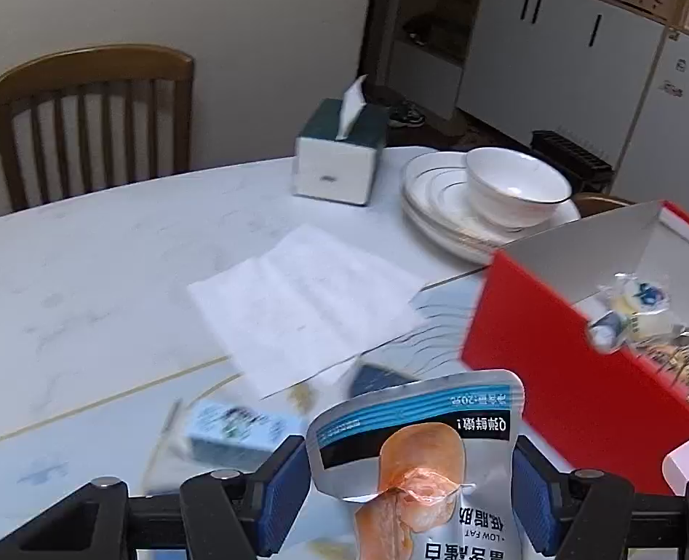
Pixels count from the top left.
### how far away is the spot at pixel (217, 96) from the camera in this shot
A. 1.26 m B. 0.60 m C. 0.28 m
A

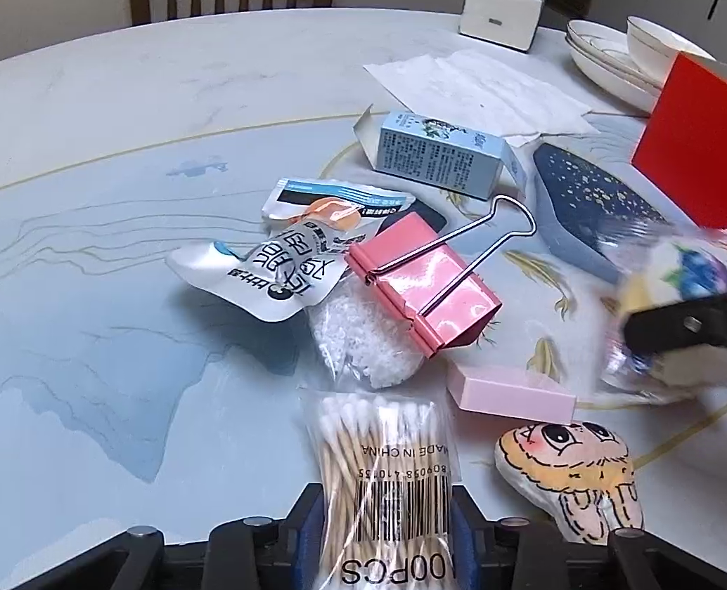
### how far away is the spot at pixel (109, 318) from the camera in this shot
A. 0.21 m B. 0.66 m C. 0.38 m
A

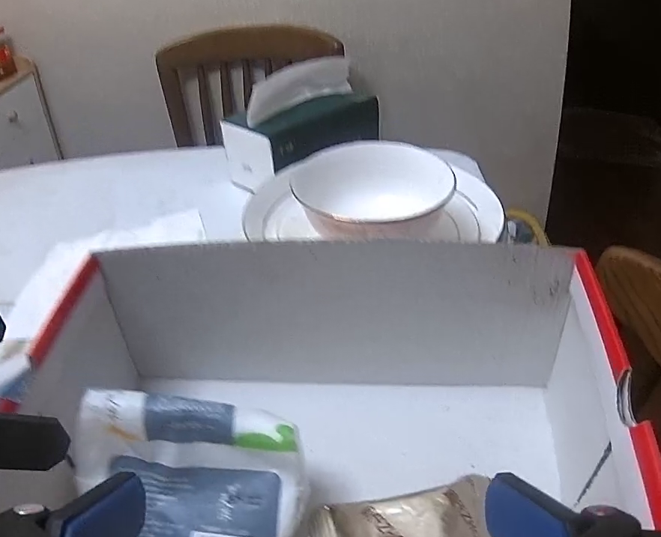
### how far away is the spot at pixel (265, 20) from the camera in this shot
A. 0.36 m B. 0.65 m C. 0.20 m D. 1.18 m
D

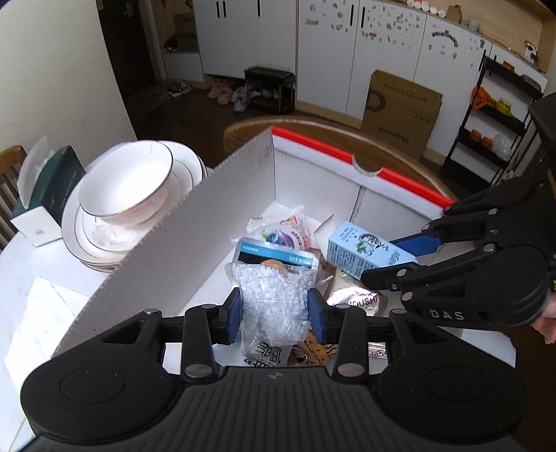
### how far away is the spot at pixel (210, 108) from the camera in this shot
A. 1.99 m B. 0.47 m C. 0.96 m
A

